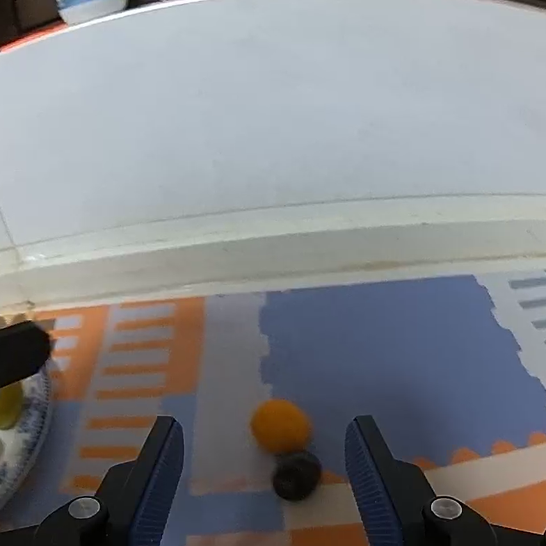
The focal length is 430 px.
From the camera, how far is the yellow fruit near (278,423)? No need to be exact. The yellow fruit near (278,423) sits about 23 centimeters away.
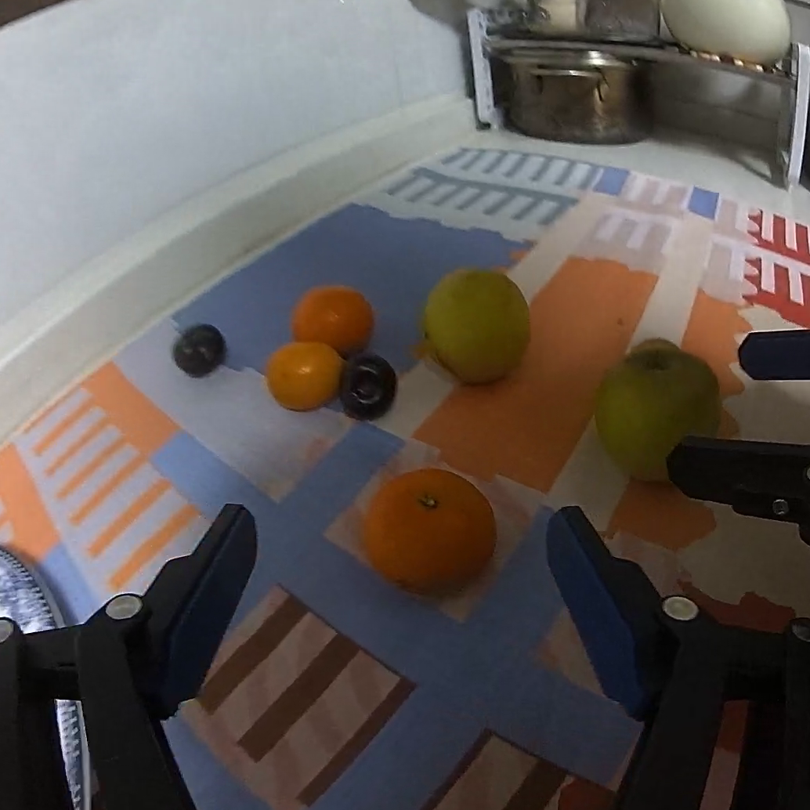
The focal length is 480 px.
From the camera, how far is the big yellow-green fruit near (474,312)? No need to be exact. The big yellow-green fruit near (474,312) sits about 19 centimeters away.
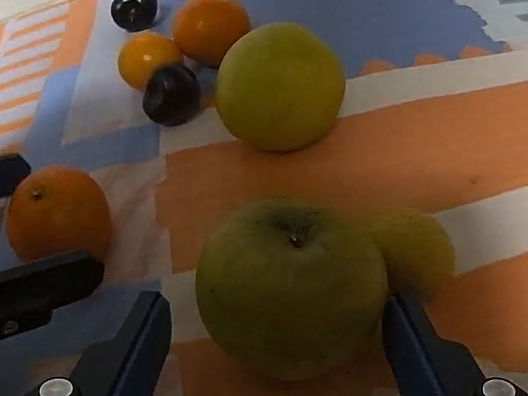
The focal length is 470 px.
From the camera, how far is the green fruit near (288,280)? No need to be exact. The green fruit near (288,280) sits about 10 centimeters away.
